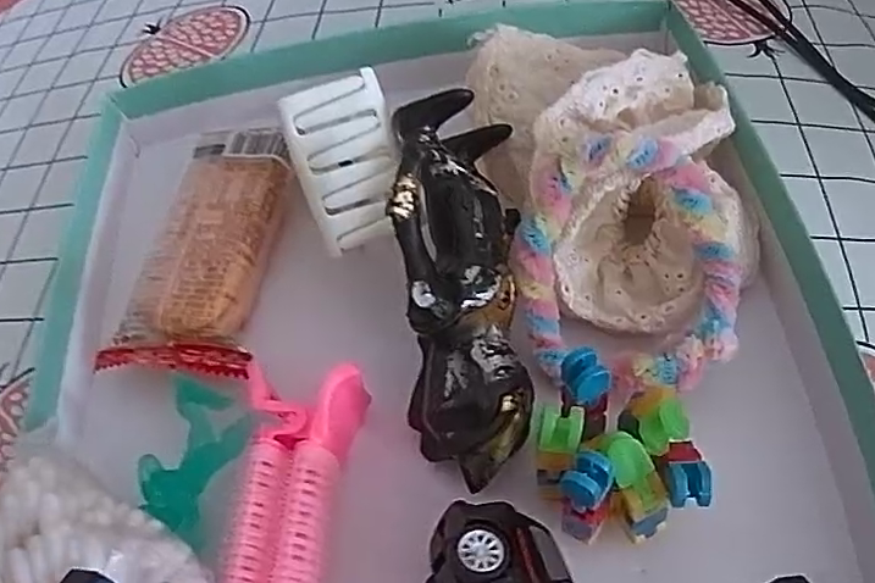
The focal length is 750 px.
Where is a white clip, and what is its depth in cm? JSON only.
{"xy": [338, 157], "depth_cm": 21.3}
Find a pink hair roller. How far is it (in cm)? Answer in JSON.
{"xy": [283, 572], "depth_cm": 17.3}
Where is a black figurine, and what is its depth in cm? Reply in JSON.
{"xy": [460, 279], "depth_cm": 19.2}
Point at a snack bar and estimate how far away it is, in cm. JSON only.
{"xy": [210, 243], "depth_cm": 22.6}
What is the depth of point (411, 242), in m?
0.189
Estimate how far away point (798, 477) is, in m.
0.189
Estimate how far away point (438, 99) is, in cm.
20.2
